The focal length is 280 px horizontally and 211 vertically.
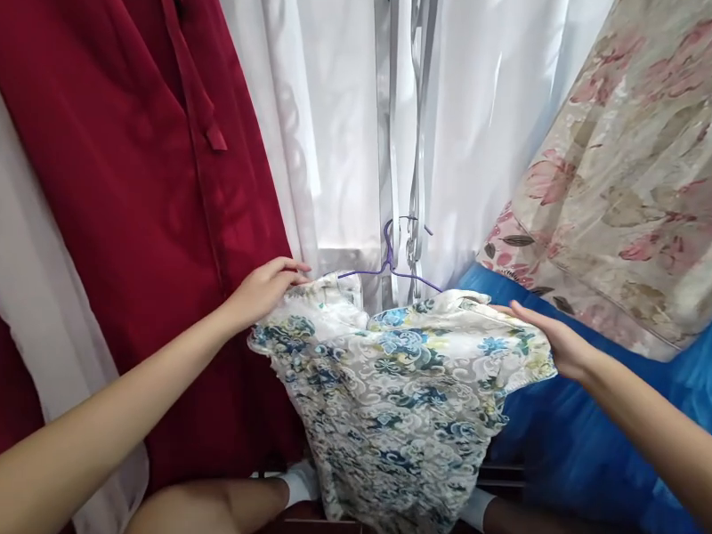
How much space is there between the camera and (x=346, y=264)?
75.3cm

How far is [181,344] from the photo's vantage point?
11.50 inches

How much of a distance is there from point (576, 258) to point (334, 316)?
36.6 centimetres

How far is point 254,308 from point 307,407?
30.7 centimetres

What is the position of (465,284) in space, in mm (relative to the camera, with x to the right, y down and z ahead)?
(237, 52, 580)

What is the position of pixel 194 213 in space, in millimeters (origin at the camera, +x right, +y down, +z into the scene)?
(-220, -98, 435)

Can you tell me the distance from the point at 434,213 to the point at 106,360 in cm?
62.5

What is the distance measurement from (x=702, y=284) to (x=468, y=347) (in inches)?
10.07

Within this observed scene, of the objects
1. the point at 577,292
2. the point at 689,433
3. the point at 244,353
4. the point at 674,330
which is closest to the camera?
the point at 689,433

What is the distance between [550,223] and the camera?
45.9cm

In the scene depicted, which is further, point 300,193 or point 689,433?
point 300,193

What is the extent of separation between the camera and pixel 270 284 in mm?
358

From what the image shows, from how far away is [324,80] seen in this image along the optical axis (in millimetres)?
587

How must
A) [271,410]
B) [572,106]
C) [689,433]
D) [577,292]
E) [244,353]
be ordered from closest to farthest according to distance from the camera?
[689,433] → [577,292] → [572,106] → [244,353] → [271,410]

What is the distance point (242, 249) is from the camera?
0.51 metres

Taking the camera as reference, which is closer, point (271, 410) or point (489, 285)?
point (489, 285)

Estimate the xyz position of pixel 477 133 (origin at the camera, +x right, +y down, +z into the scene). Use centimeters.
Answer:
(24.2, -34.9, 53.9)

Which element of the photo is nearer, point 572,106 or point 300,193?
point 572,106

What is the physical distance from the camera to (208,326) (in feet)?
1.01

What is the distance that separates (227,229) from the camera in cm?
48.0

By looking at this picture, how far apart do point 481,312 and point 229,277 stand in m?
0.40

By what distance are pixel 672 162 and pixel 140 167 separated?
601 mm

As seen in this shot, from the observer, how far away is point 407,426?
405mm
